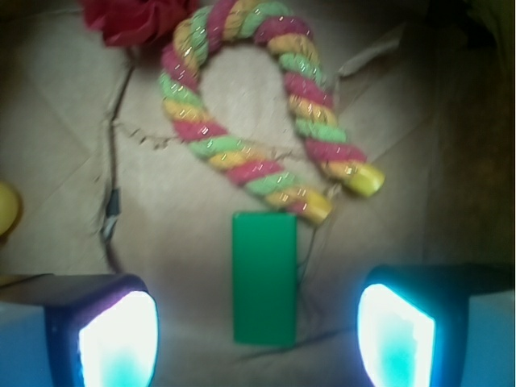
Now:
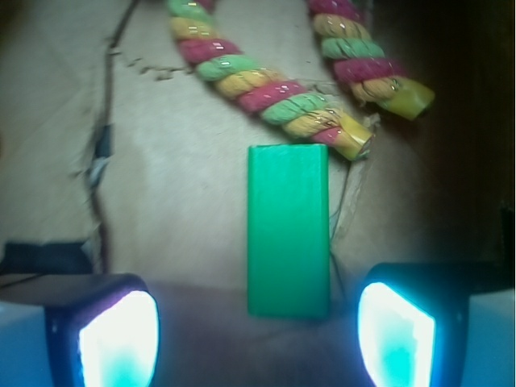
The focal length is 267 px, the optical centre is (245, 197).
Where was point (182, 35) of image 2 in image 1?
[175, 117]
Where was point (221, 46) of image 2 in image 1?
[207, 129]
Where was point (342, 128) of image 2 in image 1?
[308, 203]
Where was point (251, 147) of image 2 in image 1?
[234, 216]
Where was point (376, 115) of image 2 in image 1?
[339, 186]
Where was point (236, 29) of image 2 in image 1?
[221, 102]
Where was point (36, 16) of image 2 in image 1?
[39, 82]
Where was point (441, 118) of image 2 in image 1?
[398, 182]
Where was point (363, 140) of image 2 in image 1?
[325, 213]
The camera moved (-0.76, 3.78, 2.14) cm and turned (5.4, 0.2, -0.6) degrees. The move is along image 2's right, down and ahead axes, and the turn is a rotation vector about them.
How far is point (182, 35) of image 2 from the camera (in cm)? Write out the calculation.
In image 1: (175, 117)
Lens distortion: too large to triangulate
Estimated depth ≈ 9.9 cm
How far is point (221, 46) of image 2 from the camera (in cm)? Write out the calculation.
In image 1: (207, 129)
Lens distortion: small
With the camera's turn undone = (207, 129) rotated by (-5.4, -0.2, 0.6) degrees = (207, 155)
Shift in y = 155 - 46 = 109 px
Pixels from centre = 155 - 197 = -42 px
Depth = (focal length × move down - pixels from centre × move ahead) / shift = (267 × 3.78 - (-42) × 2.14) / 109 = (1009.26 - (-89.88)) / 109 = 1099.14 / 109 = 10.1 cm
